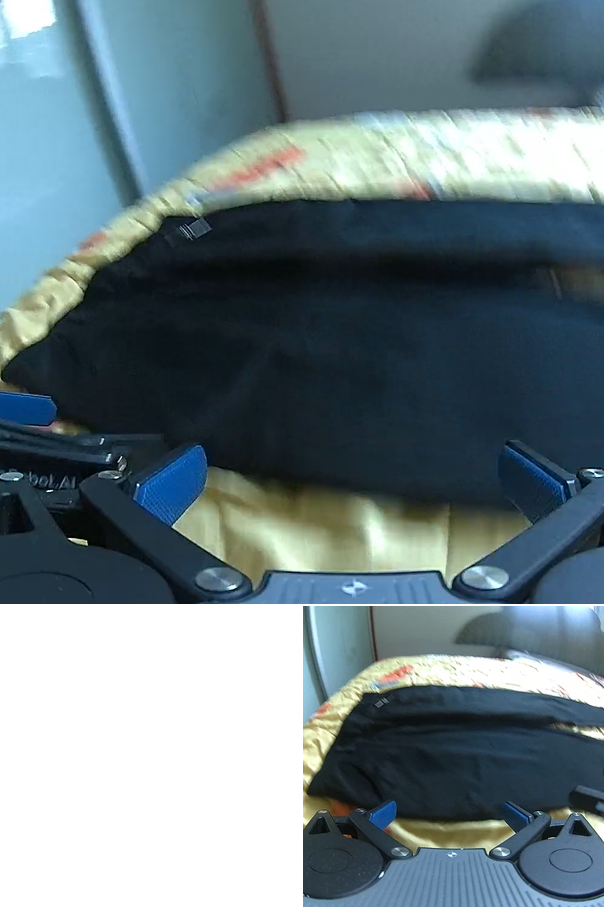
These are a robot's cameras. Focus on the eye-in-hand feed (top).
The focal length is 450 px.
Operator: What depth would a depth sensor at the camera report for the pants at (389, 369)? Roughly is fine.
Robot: 9in
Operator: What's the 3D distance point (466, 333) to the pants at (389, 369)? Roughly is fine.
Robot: 2in
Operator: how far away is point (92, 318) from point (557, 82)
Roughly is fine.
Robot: 60in
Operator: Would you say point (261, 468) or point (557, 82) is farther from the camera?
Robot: point (557, 82)
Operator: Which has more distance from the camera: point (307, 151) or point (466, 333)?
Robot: point (307, 151)
